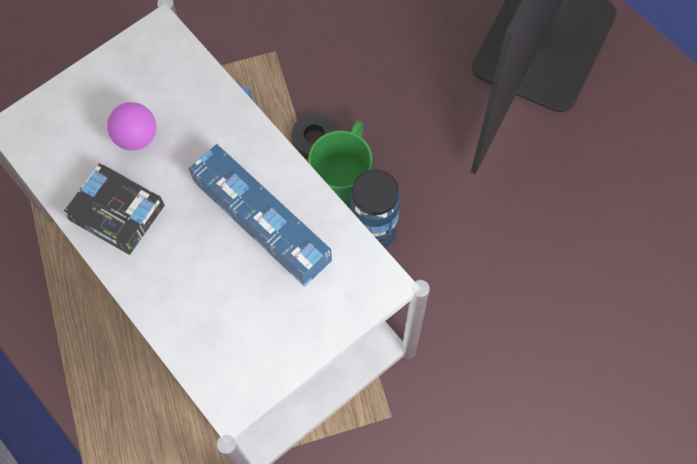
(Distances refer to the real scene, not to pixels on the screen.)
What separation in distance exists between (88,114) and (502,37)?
68.0cm

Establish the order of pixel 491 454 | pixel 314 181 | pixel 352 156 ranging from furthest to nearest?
pixel 352 156, pixel 491 454, pixel 314 181

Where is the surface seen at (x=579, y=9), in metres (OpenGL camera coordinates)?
(0.366, 0.355, -1.561)

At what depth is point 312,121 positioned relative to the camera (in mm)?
1482

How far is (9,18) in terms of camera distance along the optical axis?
157.7cm

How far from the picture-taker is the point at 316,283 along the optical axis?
3.630 ft

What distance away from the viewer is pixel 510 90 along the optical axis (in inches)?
51.92

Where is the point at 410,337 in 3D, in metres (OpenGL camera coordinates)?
(0.080, -0.136, -1.262)

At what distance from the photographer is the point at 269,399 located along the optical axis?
1.059m

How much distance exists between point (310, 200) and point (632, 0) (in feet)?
4.857

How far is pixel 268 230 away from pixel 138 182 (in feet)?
0.594

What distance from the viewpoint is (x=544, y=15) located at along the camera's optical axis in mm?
1298

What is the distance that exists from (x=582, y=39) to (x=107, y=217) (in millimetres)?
823

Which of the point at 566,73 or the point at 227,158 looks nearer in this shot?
the point at 227,158

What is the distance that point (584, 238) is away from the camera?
1430 mm

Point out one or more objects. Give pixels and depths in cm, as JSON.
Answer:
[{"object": "jar", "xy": [377, 204], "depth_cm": 129.4}, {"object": "ball", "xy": [131, 126], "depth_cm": 112.2}]

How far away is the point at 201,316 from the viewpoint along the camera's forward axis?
1094 mm

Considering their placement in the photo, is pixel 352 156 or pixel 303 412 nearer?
pixel 303 412
